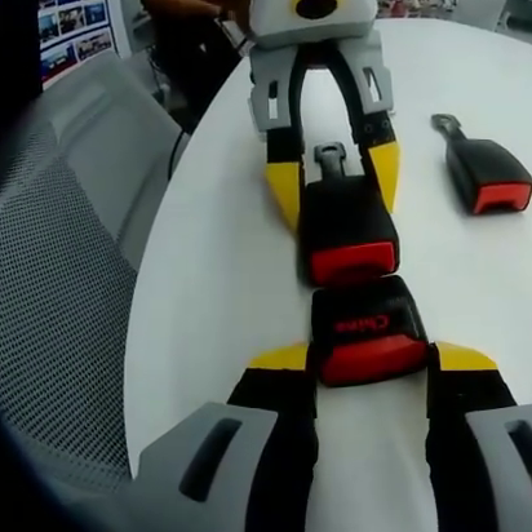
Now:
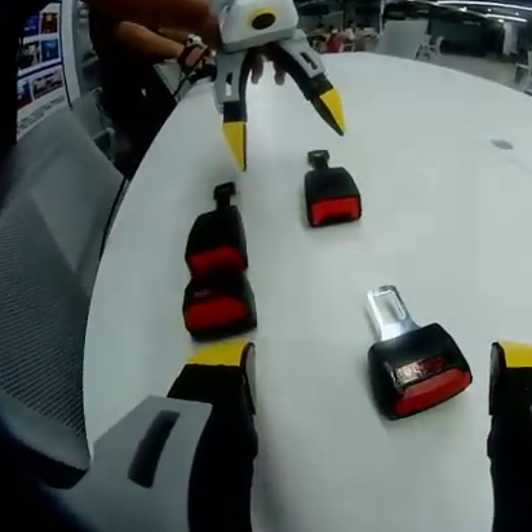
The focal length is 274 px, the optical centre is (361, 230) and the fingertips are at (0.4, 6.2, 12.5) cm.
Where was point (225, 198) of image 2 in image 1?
[333, 163]
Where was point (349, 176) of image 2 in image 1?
[510, 155]
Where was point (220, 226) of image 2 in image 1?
[344, 208]
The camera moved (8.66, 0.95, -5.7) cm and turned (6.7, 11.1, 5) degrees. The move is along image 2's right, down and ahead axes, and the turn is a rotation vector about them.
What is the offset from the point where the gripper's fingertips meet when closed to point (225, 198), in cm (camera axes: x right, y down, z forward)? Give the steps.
Match in image 1: (333, 163)
Lens distortion: too large to triangulate
Depth by eye ≈ 28.8 cm
Right of the camera ≈ -15.7 cm
Down from the camera ≈ -3.8 cm
From the fingertips = (right, down, depth) - fingertips = (-15.7, -3.8, 28.8) - (0.4, 6.2, 12.5) = (-16.1, -10.0, 16.3) cm
Would the fingertips close on that exact spot? no
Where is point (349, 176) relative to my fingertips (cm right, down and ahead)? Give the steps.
Match in image 1: (510, 155)
Lens distortion: too large to triangulate
Depth by eye ≈ 27.3 cm
Right of the camera = (x - centre x) × depth / focal length = (349 - 361) × 27.3 / 274 = -1.2 cm
Down from the camera = (y - centre y) × depth / focal length = (176 - 230) × 27.3 / 274 = -5.4 cm
From the fingertips = (right, down, depth) - fingertips = (-1.2, -5.4, 27.3) - (0.4, 6.2, 12.5) = (-1.6, -11.6, 14.8) cm
Would the fingertips close on that exact spot? no
